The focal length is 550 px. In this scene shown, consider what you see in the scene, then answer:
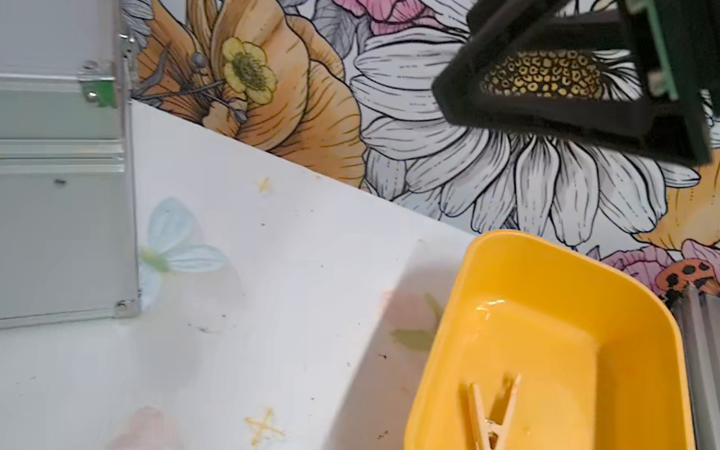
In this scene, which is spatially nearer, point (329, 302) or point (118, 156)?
point (118, 156)

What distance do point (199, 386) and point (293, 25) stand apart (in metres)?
0.327

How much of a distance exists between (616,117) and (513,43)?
0.116 feet

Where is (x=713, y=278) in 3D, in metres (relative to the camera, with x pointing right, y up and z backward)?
(0.356, -0.050, -0.514)

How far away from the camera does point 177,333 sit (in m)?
0.385

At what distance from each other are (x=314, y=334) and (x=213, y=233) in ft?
0.400

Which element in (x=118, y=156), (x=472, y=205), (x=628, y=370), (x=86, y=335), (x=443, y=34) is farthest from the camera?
(x=472, y=205)

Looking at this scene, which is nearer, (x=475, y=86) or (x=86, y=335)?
(x=475, y=86)

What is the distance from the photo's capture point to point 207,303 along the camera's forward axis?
1.339ft

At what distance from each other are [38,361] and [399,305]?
0.789 ft

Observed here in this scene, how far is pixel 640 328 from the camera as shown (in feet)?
1.323

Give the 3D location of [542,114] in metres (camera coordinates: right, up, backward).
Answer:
(0.056, 0.031, -0.166)

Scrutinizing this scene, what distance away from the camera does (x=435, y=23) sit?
488 millimetres

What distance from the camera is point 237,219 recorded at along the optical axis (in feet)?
1.568

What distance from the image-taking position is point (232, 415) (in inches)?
13.63

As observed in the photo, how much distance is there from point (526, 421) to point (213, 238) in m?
0.274

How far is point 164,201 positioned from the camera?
0.479m

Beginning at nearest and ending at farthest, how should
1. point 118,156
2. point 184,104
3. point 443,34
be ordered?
1. point 118,156
2. point 443,34
3. point 184,104

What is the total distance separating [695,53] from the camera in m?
0.124

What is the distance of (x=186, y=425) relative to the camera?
337 millimetres

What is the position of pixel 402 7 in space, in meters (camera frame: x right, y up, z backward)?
(0.039, 0.175, -0.490)

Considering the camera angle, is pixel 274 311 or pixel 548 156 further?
pixel 548 156

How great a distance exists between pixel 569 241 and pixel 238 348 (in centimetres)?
34.7
